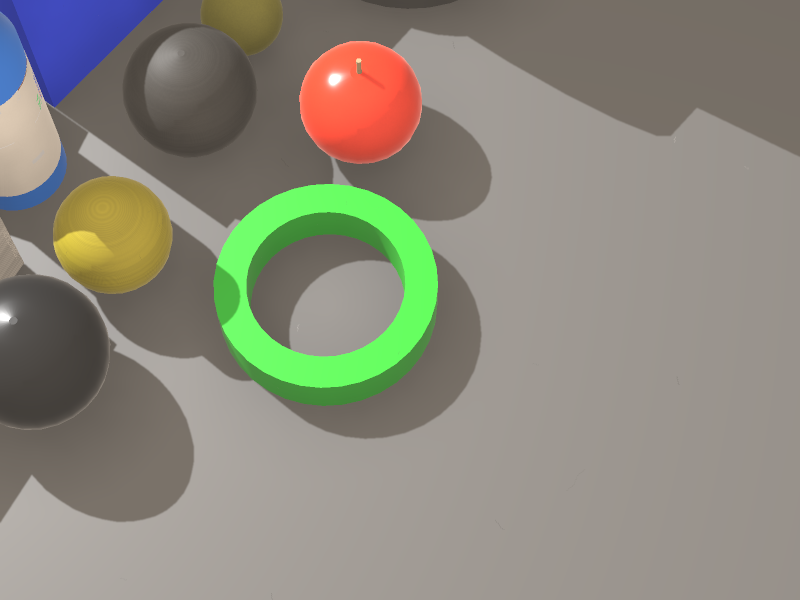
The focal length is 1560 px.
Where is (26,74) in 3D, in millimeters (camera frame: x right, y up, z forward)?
(-171, 103, 714)

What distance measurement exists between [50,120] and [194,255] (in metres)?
0.096

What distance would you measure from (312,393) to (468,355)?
0.262 ft

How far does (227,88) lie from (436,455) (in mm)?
203

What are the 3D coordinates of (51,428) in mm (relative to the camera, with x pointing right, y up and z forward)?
(-165, -61, 739)

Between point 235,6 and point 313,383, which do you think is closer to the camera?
point 313,383

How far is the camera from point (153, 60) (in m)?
0.748

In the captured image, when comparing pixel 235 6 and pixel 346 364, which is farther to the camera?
pixel 235 6

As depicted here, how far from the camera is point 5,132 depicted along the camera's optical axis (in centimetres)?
72.3

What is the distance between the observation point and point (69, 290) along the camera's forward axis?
0.706m

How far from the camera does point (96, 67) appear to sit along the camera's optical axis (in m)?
0.822

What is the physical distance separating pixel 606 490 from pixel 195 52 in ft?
0.935

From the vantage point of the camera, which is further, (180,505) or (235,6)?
(235,6)

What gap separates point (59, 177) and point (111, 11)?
3.58 inches

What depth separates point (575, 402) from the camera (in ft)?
2.438

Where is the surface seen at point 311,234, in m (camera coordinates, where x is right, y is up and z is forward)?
(-0.044, 0.033, 0.778)

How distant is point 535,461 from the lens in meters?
0.731

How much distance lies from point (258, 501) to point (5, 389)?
12.7 centimetres

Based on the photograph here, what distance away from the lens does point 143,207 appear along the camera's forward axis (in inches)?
28.76

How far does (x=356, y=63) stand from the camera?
0.745 meters

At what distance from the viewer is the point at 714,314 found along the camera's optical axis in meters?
0.762
